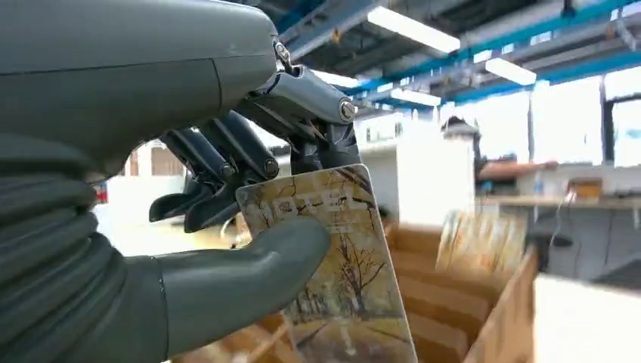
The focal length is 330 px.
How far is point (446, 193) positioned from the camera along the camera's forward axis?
0.622m

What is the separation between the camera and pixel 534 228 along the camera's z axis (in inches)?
85.84

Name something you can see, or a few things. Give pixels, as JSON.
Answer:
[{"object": "card", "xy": [332, 265]}]
